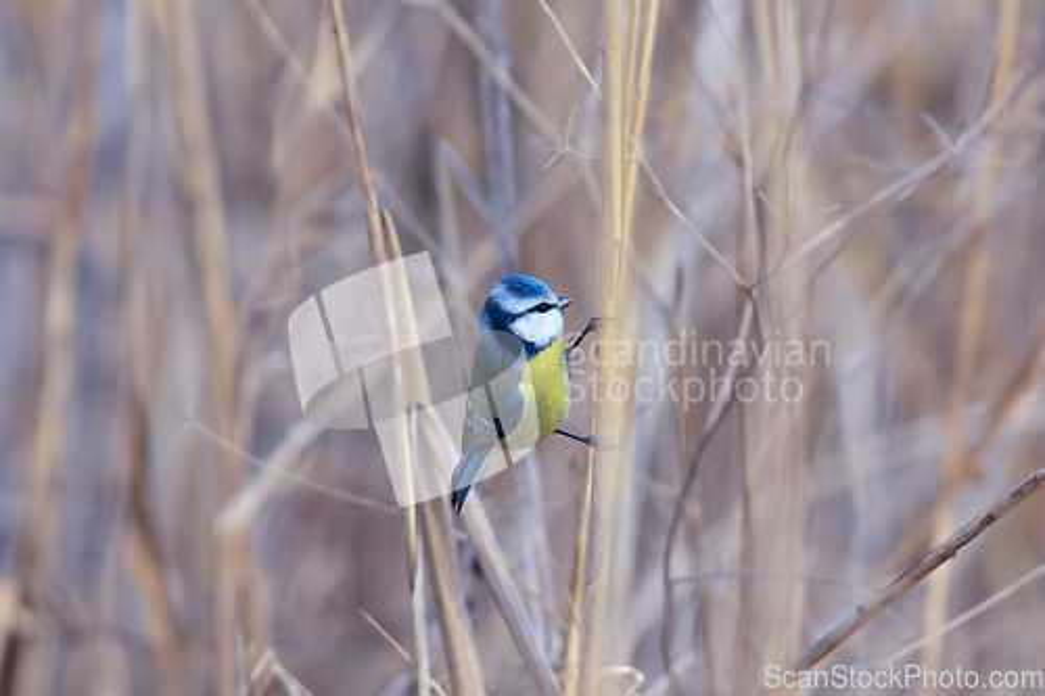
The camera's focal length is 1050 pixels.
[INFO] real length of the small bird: 4 in
